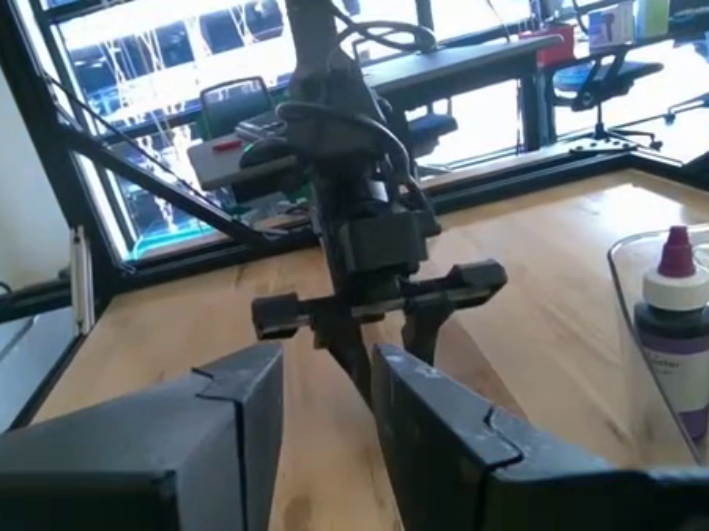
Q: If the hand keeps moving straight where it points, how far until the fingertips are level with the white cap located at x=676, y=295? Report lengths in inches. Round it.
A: approximately 5 inches
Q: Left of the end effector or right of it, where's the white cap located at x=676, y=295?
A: right
